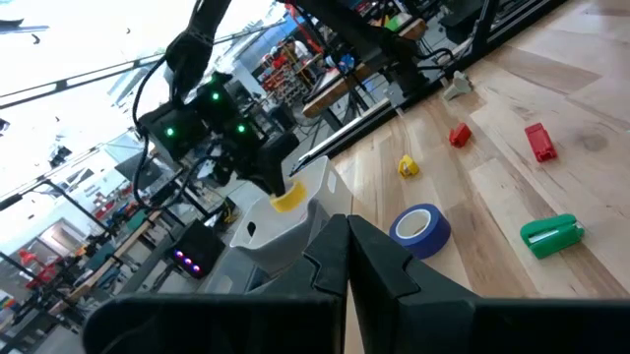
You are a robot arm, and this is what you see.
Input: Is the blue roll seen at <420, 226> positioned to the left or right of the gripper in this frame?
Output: Right
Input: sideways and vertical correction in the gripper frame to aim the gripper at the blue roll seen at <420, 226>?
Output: Right by 0.102 metres / down by 0.111 metres
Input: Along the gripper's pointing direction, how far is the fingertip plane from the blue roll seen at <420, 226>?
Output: 0.213 metres
